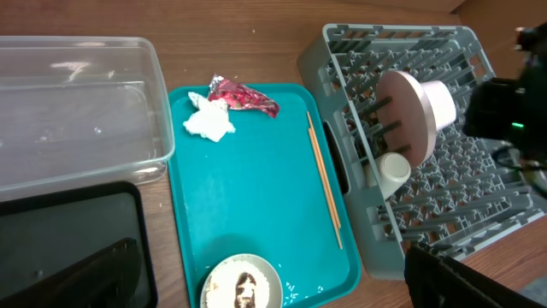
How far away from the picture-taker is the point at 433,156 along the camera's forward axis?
0.655m

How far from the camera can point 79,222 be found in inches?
15.23

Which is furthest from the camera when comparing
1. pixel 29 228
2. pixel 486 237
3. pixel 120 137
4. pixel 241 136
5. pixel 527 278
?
pixel 527 278

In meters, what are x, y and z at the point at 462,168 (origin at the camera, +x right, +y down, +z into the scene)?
(0.465, 0.033, 0.680)

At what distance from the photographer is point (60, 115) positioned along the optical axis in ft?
1.365

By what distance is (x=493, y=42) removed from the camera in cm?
84.5

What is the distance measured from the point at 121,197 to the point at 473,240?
2.181 ft

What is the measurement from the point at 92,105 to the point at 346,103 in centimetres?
42.8

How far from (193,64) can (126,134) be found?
182mm

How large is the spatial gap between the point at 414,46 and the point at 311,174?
18.23 inches

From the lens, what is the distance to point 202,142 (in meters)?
0.484

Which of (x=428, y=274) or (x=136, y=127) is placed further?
(x=136, y=127)

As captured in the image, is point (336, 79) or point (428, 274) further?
point (336, 79)

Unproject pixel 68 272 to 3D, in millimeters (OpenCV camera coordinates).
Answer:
(-50, 29, 67)

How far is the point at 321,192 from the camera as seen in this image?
541 mm

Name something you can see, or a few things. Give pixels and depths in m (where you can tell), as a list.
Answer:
- clear tub [77, 111]
- black tray [69, 239]: 0.377 m
- red wrapper [244, 97]: 0.512 m
- white tissue [209, 124]: 0.470 m
- plate [408, 115]: 0.523 m
- pale cup [393, 171]: 0.476 m

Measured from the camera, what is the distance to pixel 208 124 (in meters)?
0.469

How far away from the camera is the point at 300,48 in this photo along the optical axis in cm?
63.5
